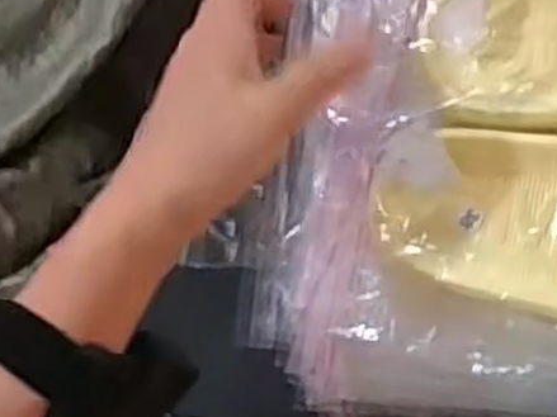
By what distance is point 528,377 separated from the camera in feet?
1.529

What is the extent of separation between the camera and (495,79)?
492mm

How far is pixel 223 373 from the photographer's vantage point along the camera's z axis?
0.559 metres

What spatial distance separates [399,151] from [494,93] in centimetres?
5.5

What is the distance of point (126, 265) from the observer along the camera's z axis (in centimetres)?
38.5

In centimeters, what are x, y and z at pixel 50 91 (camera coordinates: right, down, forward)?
(-11.3, -5.9, 53.2)

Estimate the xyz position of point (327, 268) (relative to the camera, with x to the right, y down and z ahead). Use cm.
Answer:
(2.6, 3.1, 51.5)

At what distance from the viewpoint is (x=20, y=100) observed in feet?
1.773

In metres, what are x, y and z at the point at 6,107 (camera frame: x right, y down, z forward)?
(-0.136, -0.051, 0.540)

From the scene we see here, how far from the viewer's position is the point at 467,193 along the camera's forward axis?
491 mm

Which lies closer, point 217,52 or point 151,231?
point 151,231

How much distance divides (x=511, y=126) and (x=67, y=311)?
9.06 inches

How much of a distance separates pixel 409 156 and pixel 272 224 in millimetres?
89

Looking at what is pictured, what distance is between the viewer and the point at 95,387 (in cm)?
41.5

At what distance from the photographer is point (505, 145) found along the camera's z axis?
484 millimetres

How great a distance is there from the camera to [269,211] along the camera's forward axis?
52.9 centimetres

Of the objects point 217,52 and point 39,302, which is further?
point 217,52

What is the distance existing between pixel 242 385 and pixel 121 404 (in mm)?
144

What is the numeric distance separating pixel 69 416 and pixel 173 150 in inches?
4.50

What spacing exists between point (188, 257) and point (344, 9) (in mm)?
153
